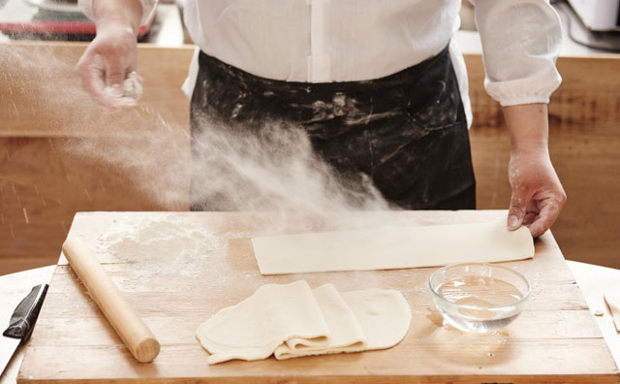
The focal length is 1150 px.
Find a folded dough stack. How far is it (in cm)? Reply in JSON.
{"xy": [304, 323], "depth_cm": 141.2}
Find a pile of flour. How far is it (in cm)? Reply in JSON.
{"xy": [158, 241], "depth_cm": 161.2}
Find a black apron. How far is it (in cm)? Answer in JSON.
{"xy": [359, 127], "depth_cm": 178.7}
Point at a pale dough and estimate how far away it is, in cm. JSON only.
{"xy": [391, 247], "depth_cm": 160.7}
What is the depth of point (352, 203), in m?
1.795
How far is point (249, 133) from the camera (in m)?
1.807
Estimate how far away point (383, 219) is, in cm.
170.5
